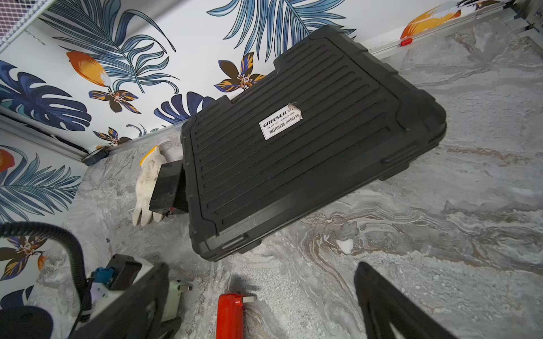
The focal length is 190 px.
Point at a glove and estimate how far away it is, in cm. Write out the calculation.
Position in the image: (153, 159)
Edges: (147, 223), (152, 149)
Size in the image = sqrt((152 - 147)^2 + (223 - 149)^2) = 74 px
True size ≈ 19.5 cm
Distance from the camera = focal length * true size / size in the image = 190 * 19.5 / 74 = 50.1 cm
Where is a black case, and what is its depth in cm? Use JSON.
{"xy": [370, 123], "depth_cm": 24.0}
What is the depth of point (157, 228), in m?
0.42
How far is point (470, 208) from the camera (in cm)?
22.8
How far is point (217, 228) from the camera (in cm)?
26.8
